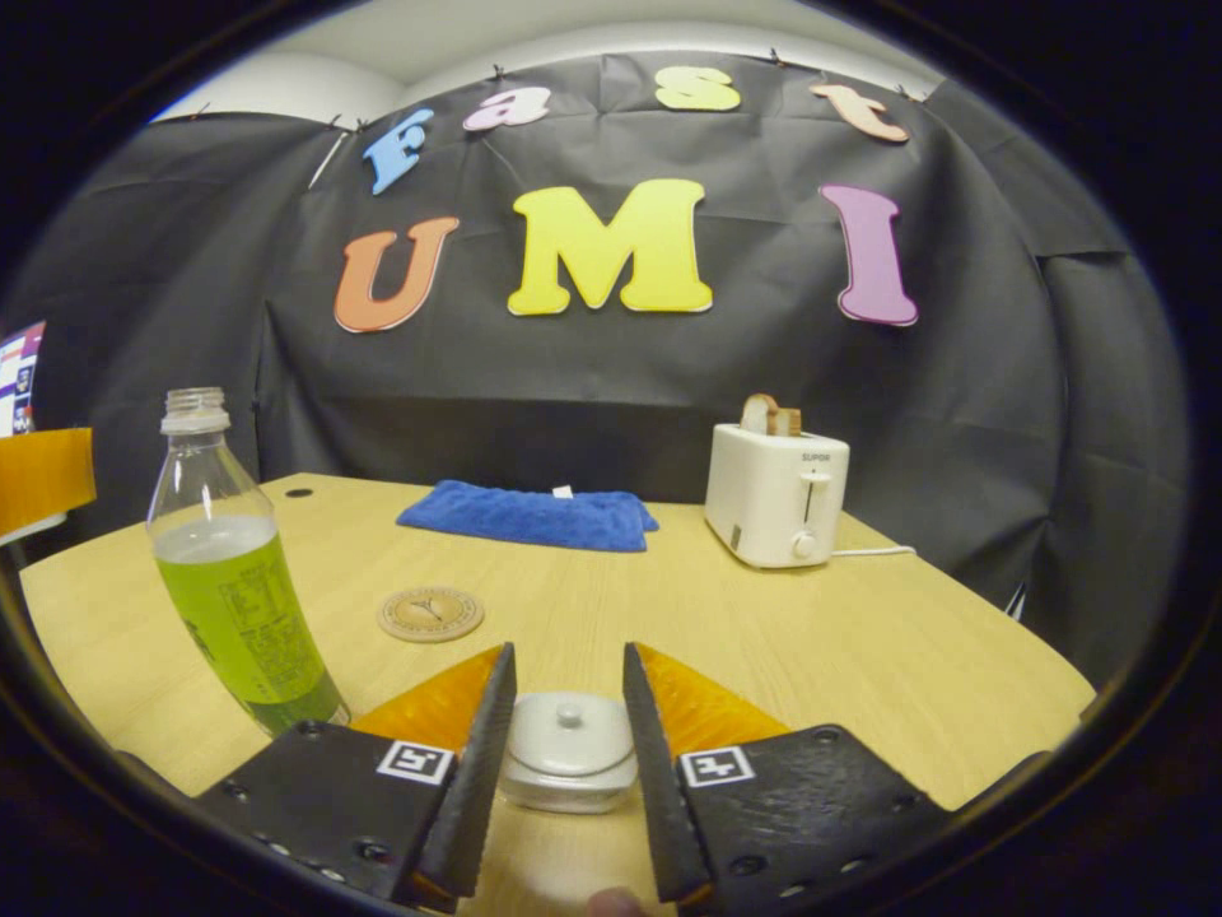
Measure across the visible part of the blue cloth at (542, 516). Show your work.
True size ≈ 37.0 cm
Opposite edges: (408, 507), (659, 525)
Size in pixels = √((659 − 408)² + (525 − 507)²) = 252 px
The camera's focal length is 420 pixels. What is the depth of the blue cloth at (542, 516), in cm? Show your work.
Distance = focal length × true size ÷ size in pixels = 420 × 37.0 ÷ 252 = 61.7 cm
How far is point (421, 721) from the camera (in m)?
0.089
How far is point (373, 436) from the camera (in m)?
0.871
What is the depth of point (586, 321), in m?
0.678
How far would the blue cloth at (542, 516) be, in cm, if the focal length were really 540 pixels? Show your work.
Distance = focal length × true size ÷ size in pixels = 540 × 37.0 ÷ 252 = 79.3 cm
